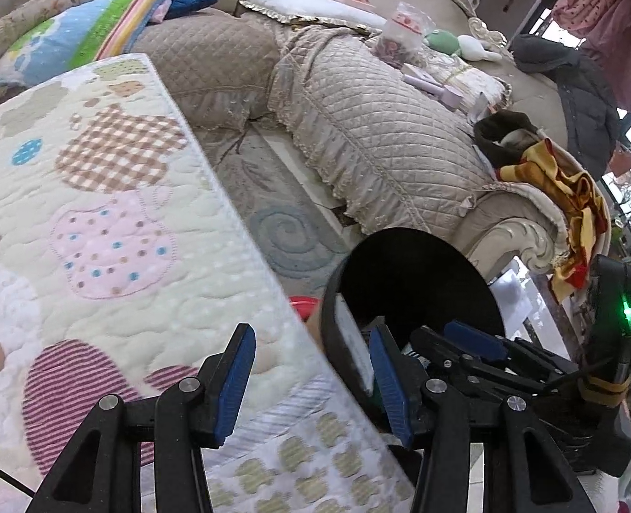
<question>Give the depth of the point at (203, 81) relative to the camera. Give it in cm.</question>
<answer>76.9</answer>
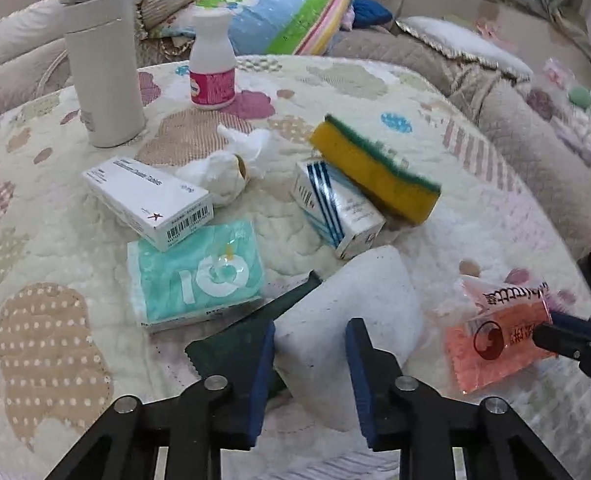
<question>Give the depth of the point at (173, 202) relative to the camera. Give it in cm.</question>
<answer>16.2</answer>
